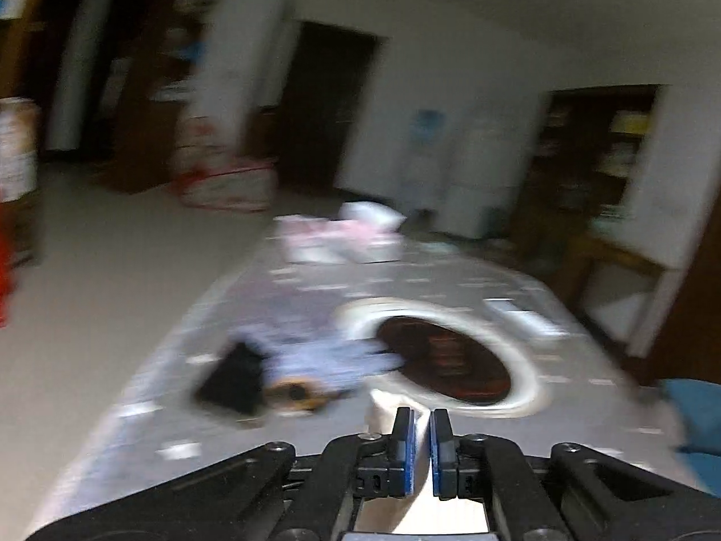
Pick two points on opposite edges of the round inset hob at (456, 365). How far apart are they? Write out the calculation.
Actual size: about 20.9 cm
Endpoints: (376, 334), (510, 386)
Size in the image = sqrt((510 - 376)^2 + (386 - 334)^2) = 144 px
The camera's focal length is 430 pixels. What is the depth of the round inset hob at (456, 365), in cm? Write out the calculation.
Distance = focal length * actual size / size in the image = 430 * 20.9 / 144 = 62.4 cm
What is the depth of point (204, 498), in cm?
6.8
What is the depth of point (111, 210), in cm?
247.6
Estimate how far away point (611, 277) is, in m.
3.015
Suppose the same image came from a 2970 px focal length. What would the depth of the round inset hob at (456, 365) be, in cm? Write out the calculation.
Distance = focal length * actual size / size in the image = 2970 * 20.9 / 144 = 431.1 cm
